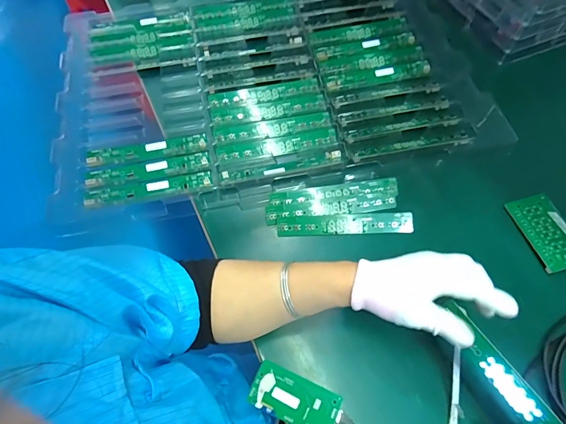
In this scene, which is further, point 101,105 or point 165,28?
point 165,28

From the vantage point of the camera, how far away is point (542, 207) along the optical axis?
1.607 feet

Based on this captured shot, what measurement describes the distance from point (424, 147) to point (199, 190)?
330 mm

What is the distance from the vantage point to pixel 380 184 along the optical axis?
20.39 inches

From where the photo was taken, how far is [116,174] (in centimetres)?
53.4

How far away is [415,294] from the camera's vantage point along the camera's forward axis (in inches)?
14.10

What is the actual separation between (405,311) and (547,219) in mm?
272

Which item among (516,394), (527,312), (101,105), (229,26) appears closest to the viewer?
(516,394)

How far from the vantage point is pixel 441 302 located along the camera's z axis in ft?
1.141

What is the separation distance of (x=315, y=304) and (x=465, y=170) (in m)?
0.308

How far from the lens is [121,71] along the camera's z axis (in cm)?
64.4

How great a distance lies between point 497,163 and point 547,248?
5.56 inches

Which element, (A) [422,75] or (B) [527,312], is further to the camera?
(A) [422,75]

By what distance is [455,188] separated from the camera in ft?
1.694

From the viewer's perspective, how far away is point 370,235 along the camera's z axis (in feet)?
1.590

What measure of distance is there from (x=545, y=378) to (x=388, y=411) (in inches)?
7.00

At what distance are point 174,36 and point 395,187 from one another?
472 millimetres

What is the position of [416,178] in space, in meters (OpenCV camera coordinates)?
(0.187, -0.045, 0.521)

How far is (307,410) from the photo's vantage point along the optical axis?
37.1 cm

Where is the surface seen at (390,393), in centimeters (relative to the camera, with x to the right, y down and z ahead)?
(12.1, 20.6, 39.7)

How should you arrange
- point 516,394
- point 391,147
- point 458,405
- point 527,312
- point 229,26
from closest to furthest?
point 516,394 → point 458,405 → point 527,312 → point 391,147 → point 229,26

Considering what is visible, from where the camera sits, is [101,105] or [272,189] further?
[101,105]

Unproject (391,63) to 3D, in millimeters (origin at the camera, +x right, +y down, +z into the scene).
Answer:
(181, -245, 637)
